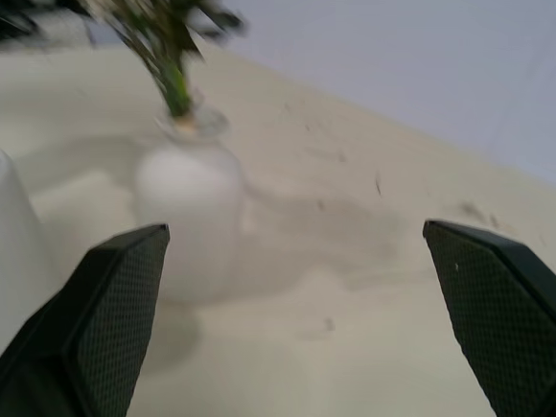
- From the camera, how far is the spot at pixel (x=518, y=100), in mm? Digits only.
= 554
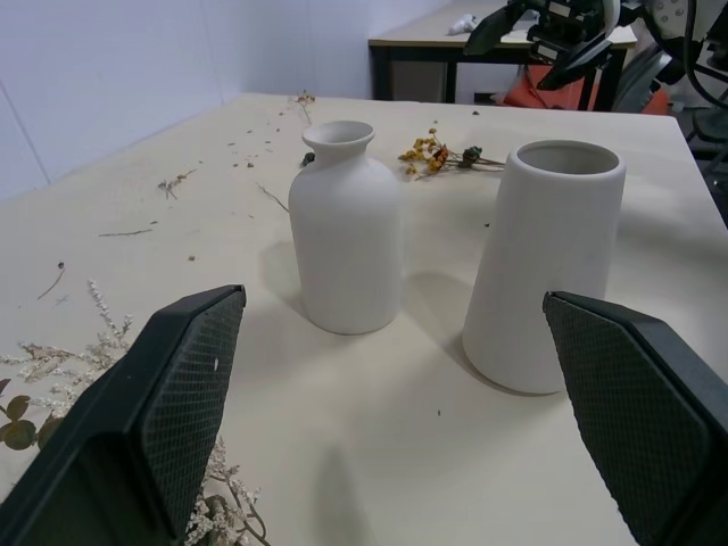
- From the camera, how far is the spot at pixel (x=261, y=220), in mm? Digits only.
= 479
